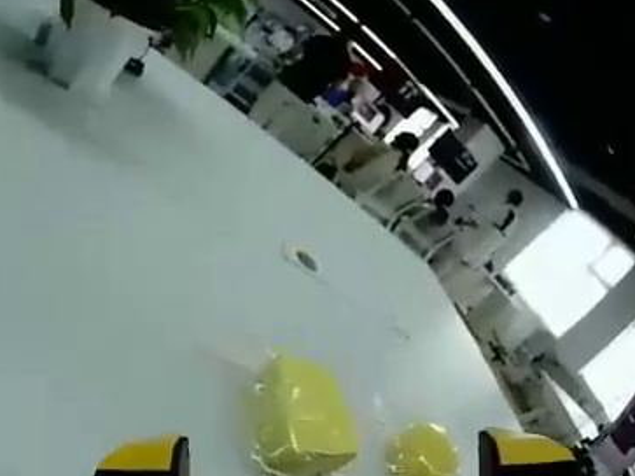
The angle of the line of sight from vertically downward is 72°.
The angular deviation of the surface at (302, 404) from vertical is 88°.
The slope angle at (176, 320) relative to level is 0°.
